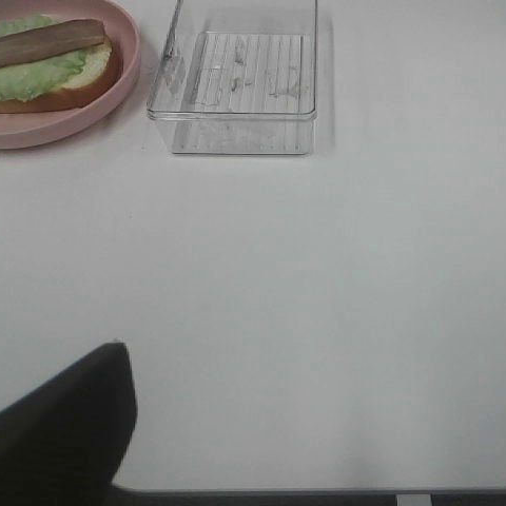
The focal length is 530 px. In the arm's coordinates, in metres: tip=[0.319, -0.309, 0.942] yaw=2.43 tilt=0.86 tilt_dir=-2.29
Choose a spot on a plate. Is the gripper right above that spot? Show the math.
Plate: at (12, 131)
Spot straight below the gripper: (312, 464)
Gap right in the image ≈ -0.241 m
Gap up in the image ≈ 0.245 m
Image right, in the arm's axes = (cos(yaw), sin(yaw)) = (cos(2.43), sin(2.43)) = (-0.757, 0.653)
Image up, in the arm's axes = (-sin(yaw), cos(yaw)) = (-0.653, -0.757)
Move = gap right × image right + gap up × image up = -0.241 × (-0.757, 0.653) + 0.245 × (-0.653, -0.757) = (0.022, -0.343) m
Goal = tip + move = (0.319, -0.309) + (0.022, -0.343) = (0.341, -0.652) m
Length of the move = √(0.022² + (-0.343)²) = 0.344 m
Lined up (within 0.02 m)? 0.344 ≥ 0.02, so no
